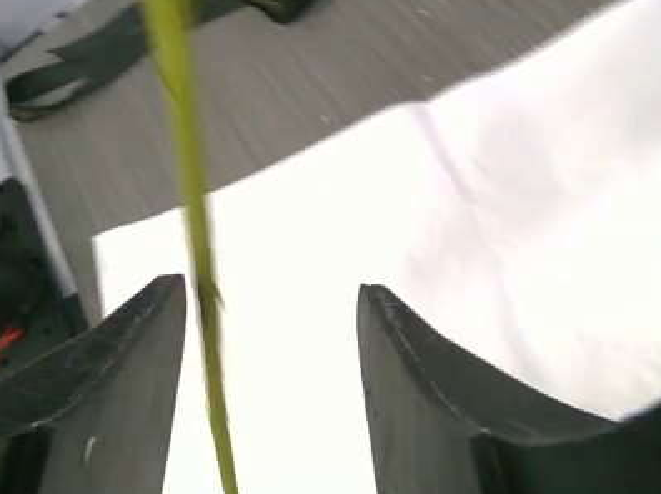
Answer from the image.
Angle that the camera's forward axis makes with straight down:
27 degrees
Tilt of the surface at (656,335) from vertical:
90 degrees
